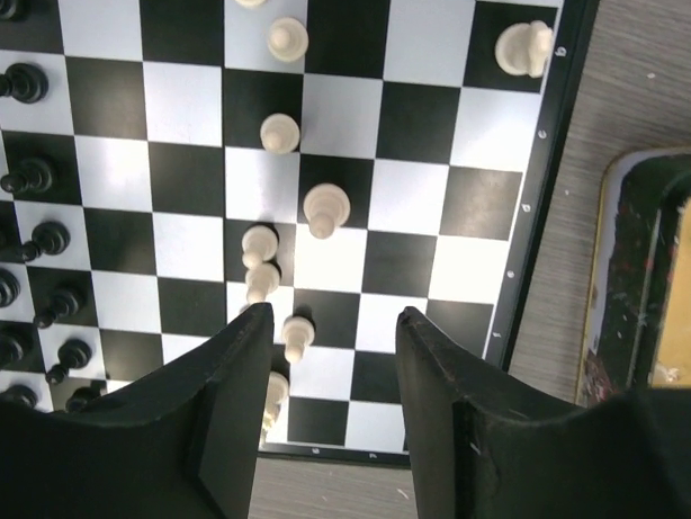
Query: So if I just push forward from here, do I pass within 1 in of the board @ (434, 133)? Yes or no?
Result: no
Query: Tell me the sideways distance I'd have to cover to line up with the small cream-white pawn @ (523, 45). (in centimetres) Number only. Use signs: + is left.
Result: -6.8
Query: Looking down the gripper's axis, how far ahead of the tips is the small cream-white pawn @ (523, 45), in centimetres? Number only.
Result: 8.4
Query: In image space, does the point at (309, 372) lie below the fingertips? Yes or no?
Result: yes
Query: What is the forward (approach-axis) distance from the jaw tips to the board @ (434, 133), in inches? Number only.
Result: 3.3
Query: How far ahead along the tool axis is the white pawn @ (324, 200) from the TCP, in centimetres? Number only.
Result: 6.7
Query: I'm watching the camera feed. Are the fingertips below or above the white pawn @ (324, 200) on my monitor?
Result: below
